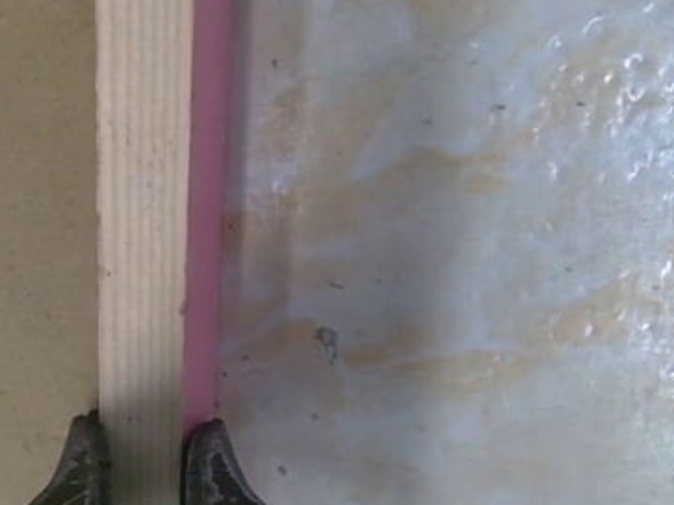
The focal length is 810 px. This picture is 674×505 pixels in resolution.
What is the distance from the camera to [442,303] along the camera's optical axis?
0.454 ft

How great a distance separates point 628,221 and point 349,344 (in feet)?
0.15

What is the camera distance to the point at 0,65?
0.14 meters

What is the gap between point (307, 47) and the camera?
5.18 inches

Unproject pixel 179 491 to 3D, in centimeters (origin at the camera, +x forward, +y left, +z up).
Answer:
(12.3, 2.5, -3.8)

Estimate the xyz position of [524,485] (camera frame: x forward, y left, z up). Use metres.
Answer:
(0.144, -0.032, -0.040)

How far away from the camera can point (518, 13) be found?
127 mm

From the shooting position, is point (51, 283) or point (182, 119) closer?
point (182, 119)

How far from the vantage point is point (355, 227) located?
0.14 metres

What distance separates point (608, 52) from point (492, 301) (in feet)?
0.13

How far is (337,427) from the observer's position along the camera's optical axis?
0.480ft

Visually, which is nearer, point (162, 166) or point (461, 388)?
point (162, 166)

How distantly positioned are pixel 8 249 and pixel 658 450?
11.9 centimetres

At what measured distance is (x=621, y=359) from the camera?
13.6cm

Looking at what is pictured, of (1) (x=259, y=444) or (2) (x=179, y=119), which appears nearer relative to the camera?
(2) (x=179, y=119)

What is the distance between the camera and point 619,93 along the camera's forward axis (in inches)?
5.02

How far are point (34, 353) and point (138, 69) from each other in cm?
6.6

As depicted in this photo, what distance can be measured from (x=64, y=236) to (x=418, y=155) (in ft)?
0.21

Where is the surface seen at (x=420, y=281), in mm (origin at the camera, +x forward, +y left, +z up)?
(138, -13, -5)

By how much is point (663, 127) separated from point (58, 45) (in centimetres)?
9.6

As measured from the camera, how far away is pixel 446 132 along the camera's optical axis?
13.2 cm
